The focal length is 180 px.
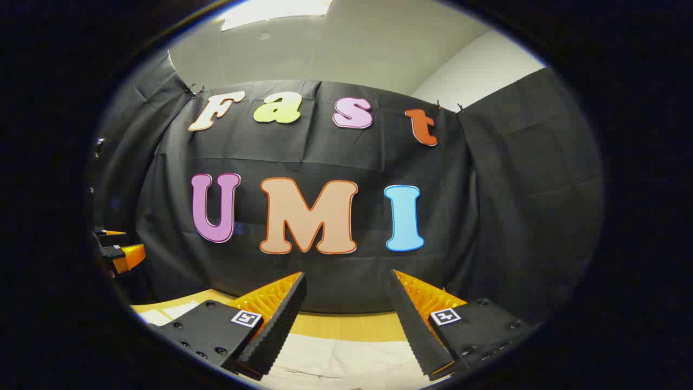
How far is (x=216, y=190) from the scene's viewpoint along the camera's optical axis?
0.504 meters

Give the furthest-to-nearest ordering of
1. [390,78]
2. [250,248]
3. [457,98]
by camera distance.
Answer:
[390,78]
[457,98]
[250,248]

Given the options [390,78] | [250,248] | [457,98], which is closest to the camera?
[250,248]

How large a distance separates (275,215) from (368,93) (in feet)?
2.504

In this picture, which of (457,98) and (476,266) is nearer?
(476,266)

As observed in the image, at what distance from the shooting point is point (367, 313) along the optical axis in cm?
58.5

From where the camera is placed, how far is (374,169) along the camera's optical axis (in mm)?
632

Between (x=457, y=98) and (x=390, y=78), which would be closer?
(x=457, y=98)

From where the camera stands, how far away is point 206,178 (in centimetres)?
49.8

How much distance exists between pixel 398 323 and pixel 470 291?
49.3cm

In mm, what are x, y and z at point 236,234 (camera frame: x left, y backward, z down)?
(389, -507, 142)

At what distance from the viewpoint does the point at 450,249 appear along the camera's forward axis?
25.67 inches

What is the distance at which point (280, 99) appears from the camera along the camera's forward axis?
623mm

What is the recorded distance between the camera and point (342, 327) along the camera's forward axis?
0.468 metres

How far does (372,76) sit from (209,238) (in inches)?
81.89

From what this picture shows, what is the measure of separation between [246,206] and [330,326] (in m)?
0.581

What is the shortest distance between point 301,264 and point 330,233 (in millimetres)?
158

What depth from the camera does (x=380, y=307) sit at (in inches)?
22.73

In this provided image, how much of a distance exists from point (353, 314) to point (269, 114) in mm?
1011

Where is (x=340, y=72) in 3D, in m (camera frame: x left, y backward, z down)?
(0.074, -1.364, -1.522)

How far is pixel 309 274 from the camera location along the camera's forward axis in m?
0.540

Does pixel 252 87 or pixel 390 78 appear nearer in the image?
pixel 252 87

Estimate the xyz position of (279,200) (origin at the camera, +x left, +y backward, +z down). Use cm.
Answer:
(22.3, -54.1, 0.3)
